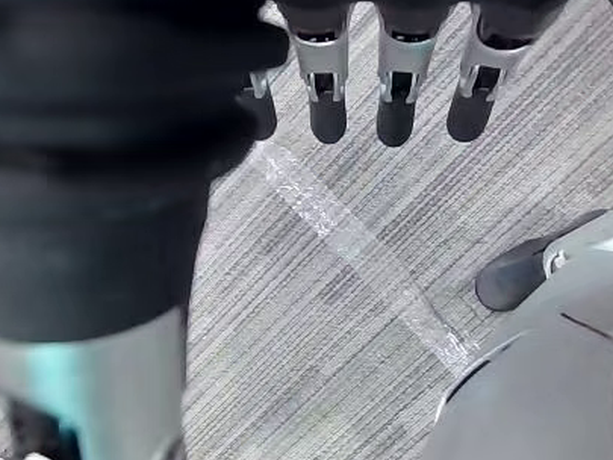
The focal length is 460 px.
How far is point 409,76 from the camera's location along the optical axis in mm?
157

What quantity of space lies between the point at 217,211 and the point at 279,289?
0.152 meters

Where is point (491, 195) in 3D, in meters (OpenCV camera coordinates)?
(0.229, -0.042, 0.563)

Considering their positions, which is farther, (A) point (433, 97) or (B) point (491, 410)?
(A) point (433, 97)

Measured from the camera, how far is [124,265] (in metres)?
0.062

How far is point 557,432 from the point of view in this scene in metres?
0.098

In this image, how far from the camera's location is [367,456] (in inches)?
24.09

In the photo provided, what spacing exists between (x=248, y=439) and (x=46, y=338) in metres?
0.673

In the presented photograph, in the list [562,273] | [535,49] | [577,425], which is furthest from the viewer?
[535,49]

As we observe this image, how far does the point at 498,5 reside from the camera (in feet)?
0.297

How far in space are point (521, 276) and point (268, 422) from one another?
1.310ft

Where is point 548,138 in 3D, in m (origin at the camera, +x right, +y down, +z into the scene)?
(0.291, -0.110, 0.541)

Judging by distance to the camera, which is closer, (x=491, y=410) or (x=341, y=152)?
(x=491, y=410)

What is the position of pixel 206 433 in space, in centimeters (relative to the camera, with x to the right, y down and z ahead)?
(-14.9, 30.4, 69.7)

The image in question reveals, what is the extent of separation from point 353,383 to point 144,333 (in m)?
0.590

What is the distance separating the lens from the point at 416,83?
16.6 cm

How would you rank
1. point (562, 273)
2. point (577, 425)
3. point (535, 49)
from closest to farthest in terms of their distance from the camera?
point (577, 425) → point (562, 273) → point (535, 49)

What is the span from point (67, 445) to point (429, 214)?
1.830 feet

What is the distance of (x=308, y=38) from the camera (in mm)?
124

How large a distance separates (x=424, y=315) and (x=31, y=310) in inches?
22.48

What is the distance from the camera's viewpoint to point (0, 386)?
0.226 ft

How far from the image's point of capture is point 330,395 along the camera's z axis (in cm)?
63.0
